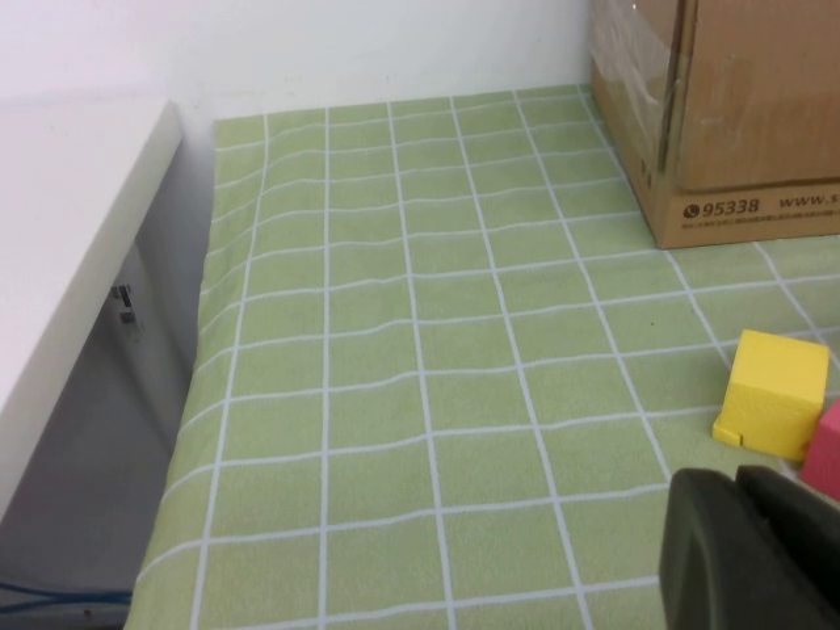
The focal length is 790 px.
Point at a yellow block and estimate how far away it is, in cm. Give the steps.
Pixel: (775, 410)
Opposite edges: (758, 450), (792, 338)
Size in the image = √((792 - 758)² + (450 - 338)²) = 117 px
Actual size ≈ 4.9 cm
Depth = focal length × actual size / size in the image = 790 × 4.9 / 117 = 33.1 cm
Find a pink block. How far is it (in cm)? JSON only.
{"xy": [824, 449], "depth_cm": 30.8}
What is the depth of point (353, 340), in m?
0.412
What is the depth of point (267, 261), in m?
0.472
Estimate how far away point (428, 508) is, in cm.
32.8
